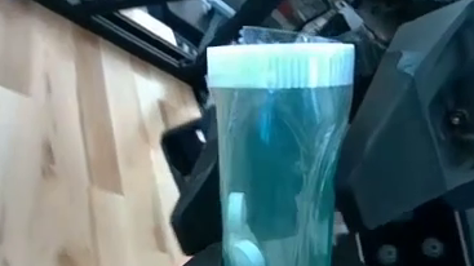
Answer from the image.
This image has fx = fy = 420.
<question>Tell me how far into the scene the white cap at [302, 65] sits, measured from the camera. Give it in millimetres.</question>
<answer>~75 mm</answer>
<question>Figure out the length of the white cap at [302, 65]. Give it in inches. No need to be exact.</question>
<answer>~1 in</answer>
